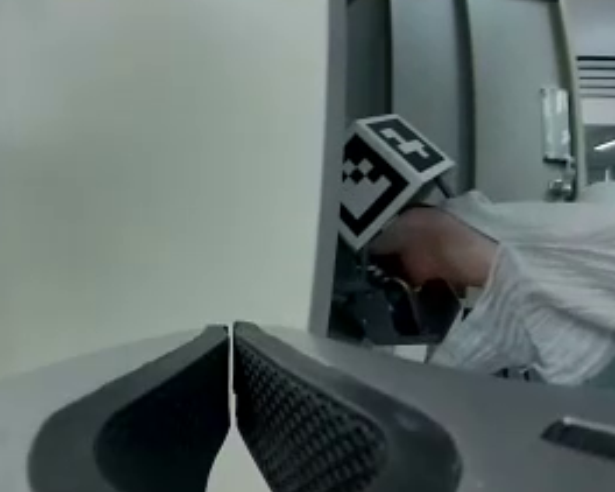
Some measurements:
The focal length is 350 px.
**What's the depth to the spot at column 85, row 306, in meters? Number only.**
0.183

**What's the distance to the spot at column 234, row 232 from the camera position, in meters? Number only.**
0.147

**Range to the spot at column 357, row 176, in meters? Number only.**
0.237

**What's the distance from my viewpoint to the spot at column 359, row 1, in meters? Number only.**
0.388

**Looking at this photo, would you say the spot at column 399, row 378 is nearer to the camera than the spot at column 78, row 264? Answer yes or no.**
Yes

**Estimate the camera's range to the spot at column 273, row 336. Measure in meters. Number only.**
0.107

